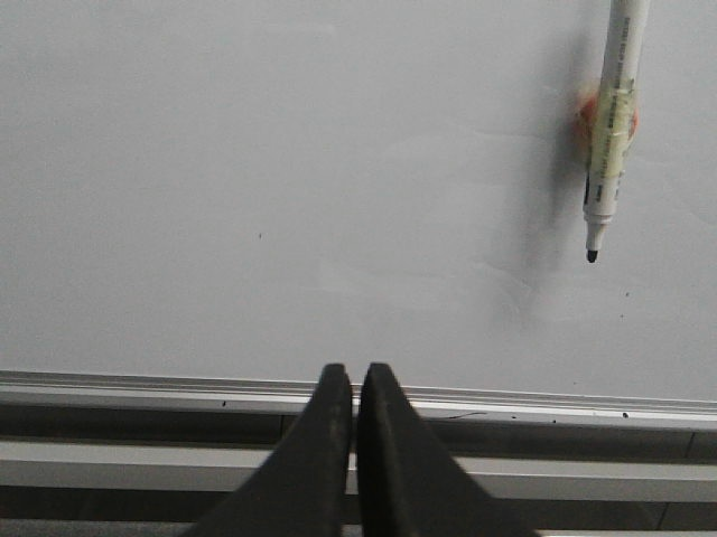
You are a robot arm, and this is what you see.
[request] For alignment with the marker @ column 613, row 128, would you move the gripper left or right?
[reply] Right
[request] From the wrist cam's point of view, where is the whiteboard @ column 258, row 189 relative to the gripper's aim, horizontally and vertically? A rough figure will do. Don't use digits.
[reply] Forty-six millimetres left and four millimetres up
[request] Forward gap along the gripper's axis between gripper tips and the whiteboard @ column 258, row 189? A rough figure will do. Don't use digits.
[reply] One hundred sixty-three millimetres
